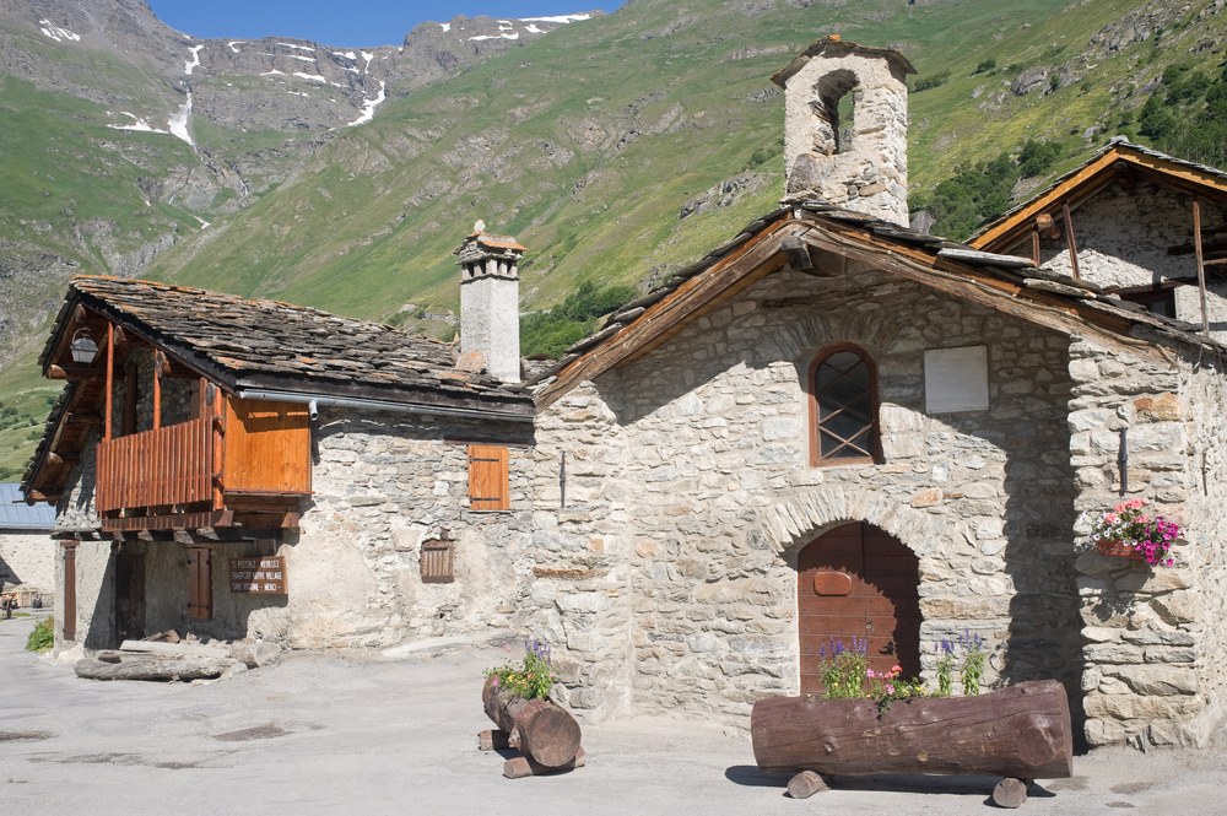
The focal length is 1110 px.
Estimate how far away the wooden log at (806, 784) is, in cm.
804.7
